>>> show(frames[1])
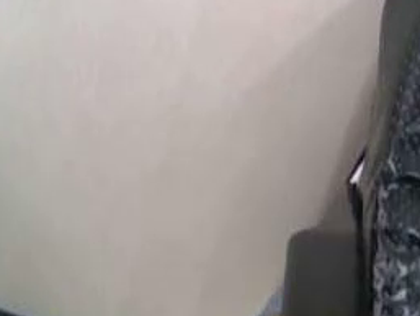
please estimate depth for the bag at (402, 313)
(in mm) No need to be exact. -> About 87 mm from the camera.
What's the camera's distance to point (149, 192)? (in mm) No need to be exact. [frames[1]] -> Its depth is about 503 mm.
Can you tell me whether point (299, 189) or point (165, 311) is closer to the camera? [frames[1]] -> It looks like point (299, 189) is nearer.
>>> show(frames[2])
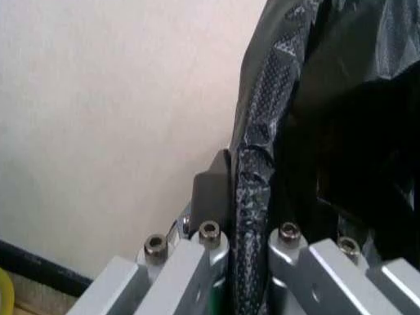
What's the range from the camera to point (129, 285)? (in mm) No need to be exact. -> 74 mm, roughly.
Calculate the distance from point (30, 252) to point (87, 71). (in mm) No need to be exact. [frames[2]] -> approx 319 mm
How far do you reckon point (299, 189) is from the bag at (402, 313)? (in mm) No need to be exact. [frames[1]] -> About 388 mm apart.
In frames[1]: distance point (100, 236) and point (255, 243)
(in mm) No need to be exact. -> They're about 147 mm apart.
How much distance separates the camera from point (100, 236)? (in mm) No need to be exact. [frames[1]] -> I'd say 533 mm.
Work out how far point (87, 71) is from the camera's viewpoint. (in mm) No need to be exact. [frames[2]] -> Around 383 mm.
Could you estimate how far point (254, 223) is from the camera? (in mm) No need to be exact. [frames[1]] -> That's 497 mm.
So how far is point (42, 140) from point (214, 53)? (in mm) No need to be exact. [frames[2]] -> That's roughly 295 mm.
